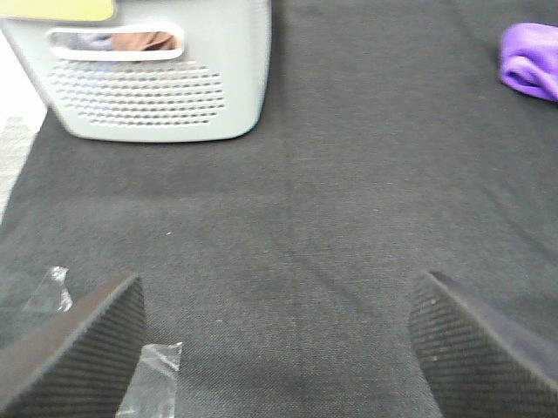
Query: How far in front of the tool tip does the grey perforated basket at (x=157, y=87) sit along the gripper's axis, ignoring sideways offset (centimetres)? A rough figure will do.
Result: Looks like 35 cm.
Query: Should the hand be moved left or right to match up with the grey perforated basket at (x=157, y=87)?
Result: Left.
